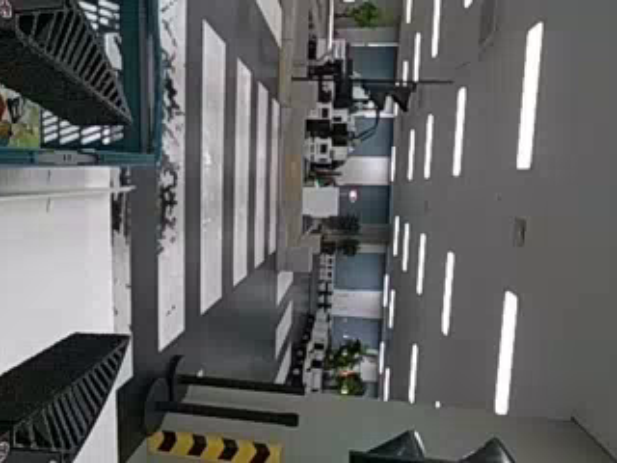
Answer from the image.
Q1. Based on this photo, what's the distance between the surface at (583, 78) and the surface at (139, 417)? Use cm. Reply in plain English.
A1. roughly 366 centimeters

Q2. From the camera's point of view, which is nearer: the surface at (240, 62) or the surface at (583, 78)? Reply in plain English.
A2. The surface at (583, 78) is the nearer one.

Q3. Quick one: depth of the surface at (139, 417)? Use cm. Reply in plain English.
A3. 232 centimeters, roughly.

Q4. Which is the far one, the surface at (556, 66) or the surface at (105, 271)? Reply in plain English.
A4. The surface at (556, 66), I'd say.

